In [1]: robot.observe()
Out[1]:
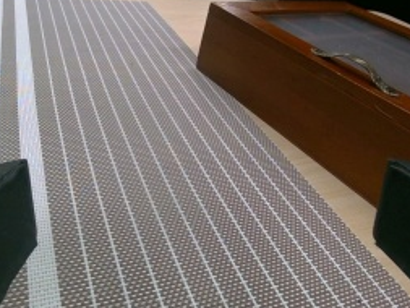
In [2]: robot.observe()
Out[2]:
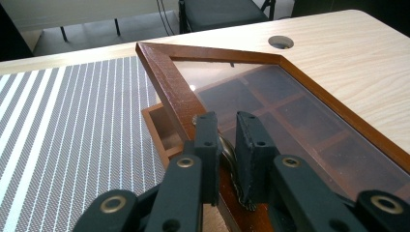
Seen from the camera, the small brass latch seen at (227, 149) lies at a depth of nine centimetres.
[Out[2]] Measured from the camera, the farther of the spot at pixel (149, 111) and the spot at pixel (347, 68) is the spot at pixel (347, 68).
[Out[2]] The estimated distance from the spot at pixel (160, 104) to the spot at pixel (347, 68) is thirty-three centimetres.
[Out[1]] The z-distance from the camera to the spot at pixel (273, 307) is fifteen centimetres.
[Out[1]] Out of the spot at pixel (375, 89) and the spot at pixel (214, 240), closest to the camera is the spot at pixel (214, 240).
